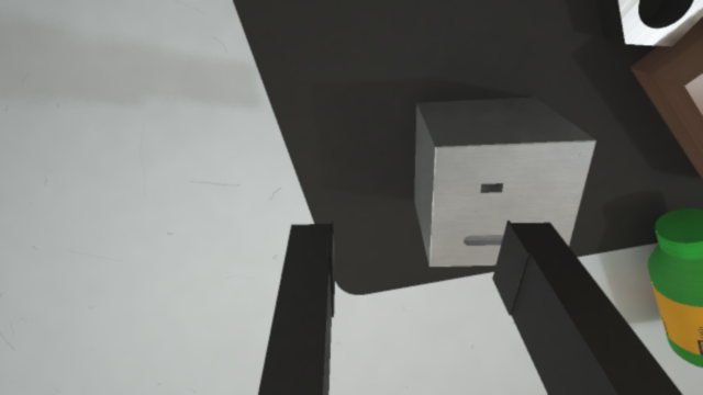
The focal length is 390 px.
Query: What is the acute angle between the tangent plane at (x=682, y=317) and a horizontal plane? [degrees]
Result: roughly 55°
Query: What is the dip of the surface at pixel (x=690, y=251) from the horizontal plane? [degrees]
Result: roughly 30°
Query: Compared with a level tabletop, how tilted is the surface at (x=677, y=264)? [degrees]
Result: roughly 62°
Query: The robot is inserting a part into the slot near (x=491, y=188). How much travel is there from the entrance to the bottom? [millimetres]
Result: roughly 6mm
